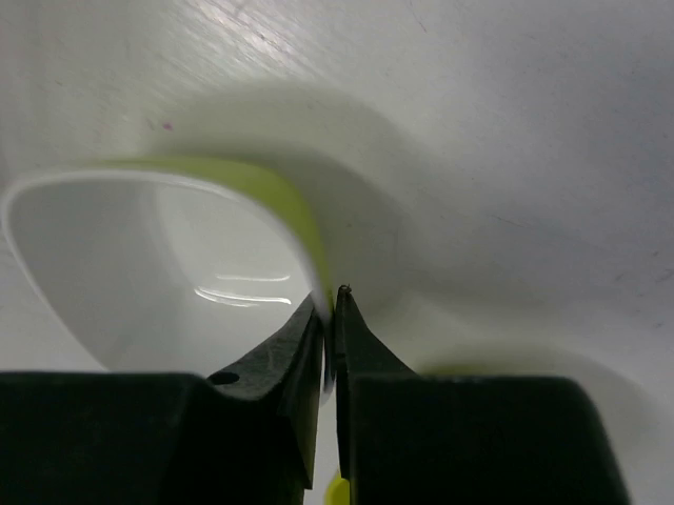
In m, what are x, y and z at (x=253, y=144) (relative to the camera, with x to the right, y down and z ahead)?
(-0.031, -0.036, 0.141)

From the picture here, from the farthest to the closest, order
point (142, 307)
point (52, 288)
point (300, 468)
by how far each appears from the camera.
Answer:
1. point (142, 307)
2. point (52, 288)
3. point (300, 468)

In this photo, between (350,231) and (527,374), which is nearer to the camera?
(350,231)

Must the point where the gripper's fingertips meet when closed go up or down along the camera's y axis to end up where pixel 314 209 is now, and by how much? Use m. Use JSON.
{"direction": "up", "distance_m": 0.033}

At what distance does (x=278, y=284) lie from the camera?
0.576 feet

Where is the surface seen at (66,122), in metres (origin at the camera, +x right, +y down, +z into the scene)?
(-0.103, -0.047, 0.151)

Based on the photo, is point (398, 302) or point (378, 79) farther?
point (398, 302)

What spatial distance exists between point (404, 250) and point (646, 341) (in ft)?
0.326

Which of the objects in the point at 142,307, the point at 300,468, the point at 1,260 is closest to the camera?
the point at 300,468

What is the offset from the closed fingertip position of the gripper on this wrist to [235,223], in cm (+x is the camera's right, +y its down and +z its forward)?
(-3.7, -2.9, 1.0)

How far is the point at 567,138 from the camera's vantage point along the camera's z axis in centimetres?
11.9

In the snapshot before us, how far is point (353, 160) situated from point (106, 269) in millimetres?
105

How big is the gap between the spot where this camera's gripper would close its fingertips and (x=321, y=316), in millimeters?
24

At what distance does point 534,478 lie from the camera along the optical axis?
0.029 meters

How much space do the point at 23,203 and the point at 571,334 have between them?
0.653ft

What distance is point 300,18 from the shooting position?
11.5cm

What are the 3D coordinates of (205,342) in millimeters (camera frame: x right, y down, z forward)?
(-62, 41, 183)

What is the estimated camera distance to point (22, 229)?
13.4cm

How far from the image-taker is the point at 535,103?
115 mm

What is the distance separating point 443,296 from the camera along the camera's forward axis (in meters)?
0.163

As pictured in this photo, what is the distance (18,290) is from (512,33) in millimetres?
261

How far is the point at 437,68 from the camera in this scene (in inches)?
4.53

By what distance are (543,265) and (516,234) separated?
17mm

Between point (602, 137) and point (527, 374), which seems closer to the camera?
point (602, 137)

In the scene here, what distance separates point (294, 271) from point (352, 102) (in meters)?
0.072

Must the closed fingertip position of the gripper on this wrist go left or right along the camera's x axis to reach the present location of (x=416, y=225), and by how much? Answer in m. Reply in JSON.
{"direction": "right", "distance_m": 0.030}

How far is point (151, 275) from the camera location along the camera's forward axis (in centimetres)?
17.4
